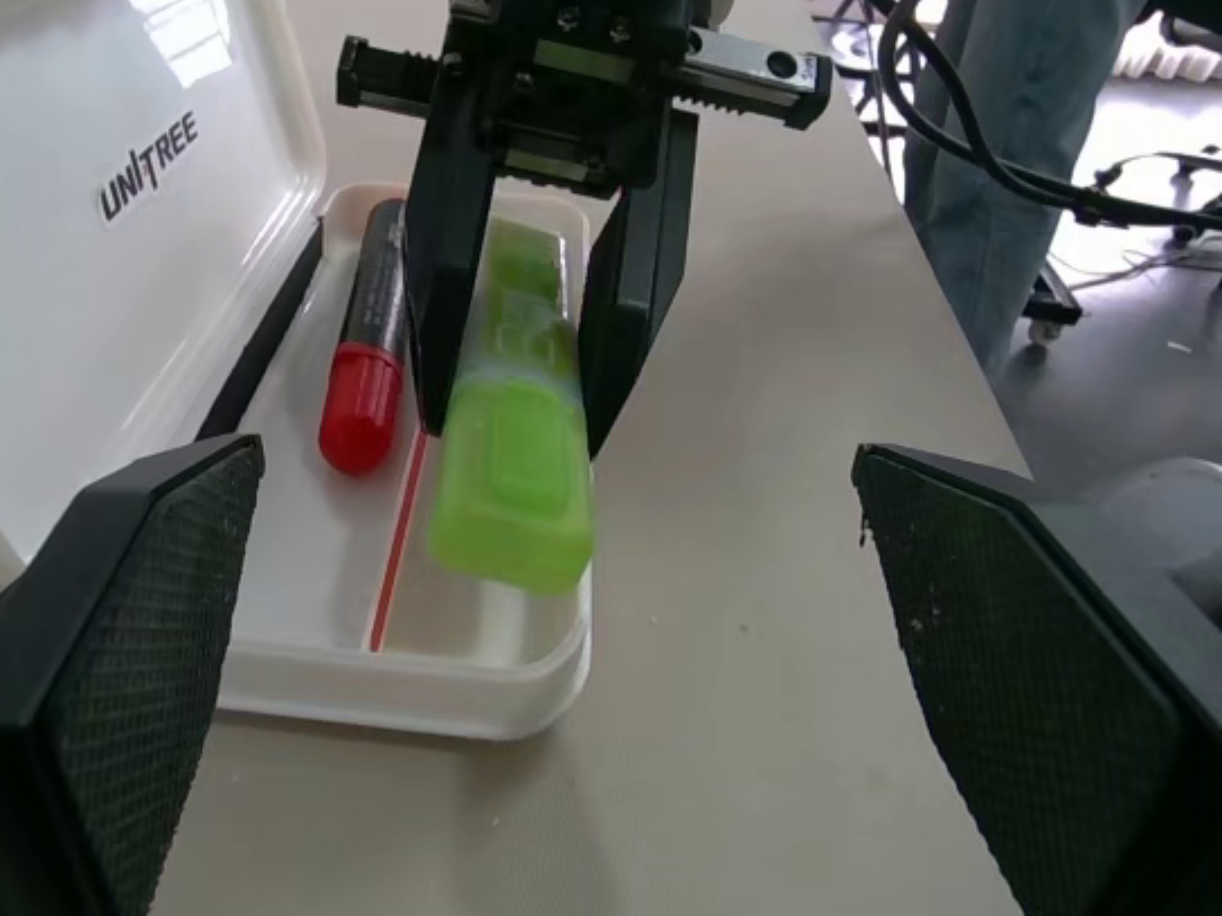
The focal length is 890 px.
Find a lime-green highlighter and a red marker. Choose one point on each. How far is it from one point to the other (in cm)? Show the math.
Lime-green highlighter: at (514, 480), depth ≈ 13.9 cm
Red marker: at (363, 388), depth ≈ 21.1 cm
Difference across the image ≈ 3.8 cm
Depth difference = 21.1 − 13.9 = 7.2 cm
Distance = √(difference across the image² + depth difference²) = √(3.8² + 7.2²) = 8.1 cm
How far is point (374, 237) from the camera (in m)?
0.266
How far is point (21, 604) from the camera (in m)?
0.063
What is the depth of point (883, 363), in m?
0.273
